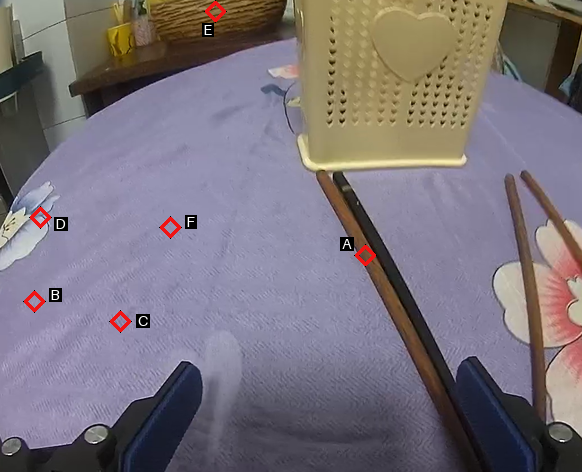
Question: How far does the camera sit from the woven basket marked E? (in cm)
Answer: ~68.5 cm.

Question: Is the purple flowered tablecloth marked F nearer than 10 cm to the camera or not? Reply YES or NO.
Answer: NO.

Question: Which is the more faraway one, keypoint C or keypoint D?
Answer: Keypoint D.

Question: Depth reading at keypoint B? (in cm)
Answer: ~16.6 cm.

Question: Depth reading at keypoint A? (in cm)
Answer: ~17.5 cm.

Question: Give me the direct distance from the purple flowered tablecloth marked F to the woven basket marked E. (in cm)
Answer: ~72.5 cm.

